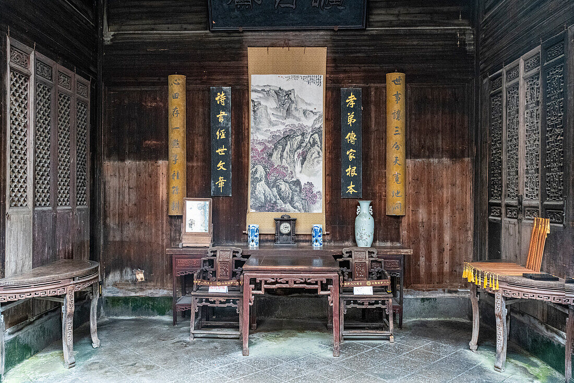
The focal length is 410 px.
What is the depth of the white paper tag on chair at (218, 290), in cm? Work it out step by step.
Endpoints: (208, 289), (228, 289)
Real size ≈ 19.3 cm
Size in pixels = 228 - 208 = 20 px
Depth = focal length * real size / size in pixels = 410 * 19.3 / 20 = 395.6 cm
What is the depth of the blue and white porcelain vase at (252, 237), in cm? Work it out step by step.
Endpoints: (253, 224), (253, 247)
Real size ≈ 26.8 cm
Size in pixels = 247 - 224 = 23 px
Depth = focal length * real size / size in pixels = 410 * 26.8 / 23 = 477.7 cm
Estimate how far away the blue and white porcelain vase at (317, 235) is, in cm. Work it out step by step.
Endpoints: (317, 224), (317, 246)
Real size ≈ 26.2 cm
Size in pixels = 246 - 224 = 22 px
Depth = focal length * real size / size in pixels = 410 * 26.2 / 22 = 488.3 cm
